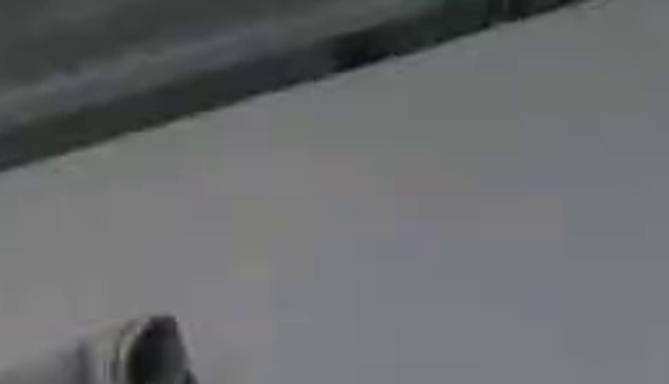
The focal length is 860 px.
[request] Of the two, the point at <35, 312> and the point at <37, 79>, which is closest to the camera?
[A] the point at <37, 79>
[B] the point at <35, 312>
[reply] B
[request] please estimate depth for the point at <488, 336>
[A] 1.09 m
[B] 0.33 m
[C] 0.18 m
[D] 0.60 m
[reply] B
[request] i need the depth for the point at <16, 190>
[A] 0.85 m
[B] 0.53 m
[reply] B
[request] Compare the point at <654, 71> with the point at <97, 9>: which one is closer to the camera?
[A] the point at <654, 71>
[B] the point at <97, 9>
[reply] A
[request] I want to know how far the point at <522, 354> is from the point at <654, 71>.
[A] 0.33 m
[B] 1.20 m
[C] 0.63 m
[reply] A
